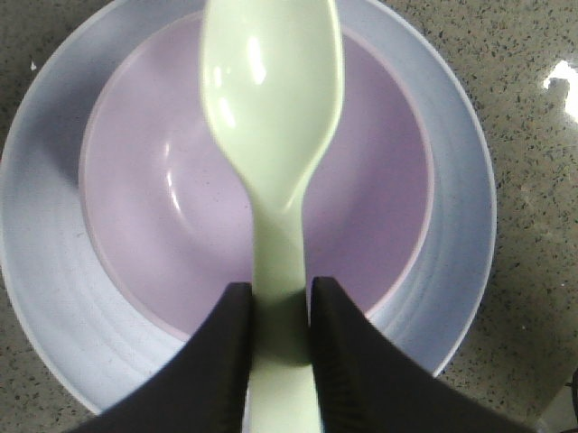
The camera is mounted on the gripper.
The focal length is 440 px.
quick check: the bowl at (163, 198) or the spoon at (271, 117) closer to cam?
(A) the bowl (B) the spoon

B

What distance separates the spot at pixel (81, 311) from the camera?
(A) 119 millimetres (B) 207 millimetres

B

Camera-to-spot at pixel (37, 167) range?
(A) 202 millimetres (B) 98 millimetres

A

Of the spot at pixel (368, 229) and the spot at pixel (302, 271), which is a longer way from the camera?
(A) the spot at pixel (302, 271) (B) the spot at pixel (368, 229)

B

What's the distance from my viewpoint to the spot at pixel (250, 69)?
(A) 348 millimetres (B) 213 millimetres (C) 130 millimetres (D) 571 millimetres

C

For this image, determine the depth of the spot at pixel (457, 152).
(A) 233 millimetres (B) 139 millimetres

A

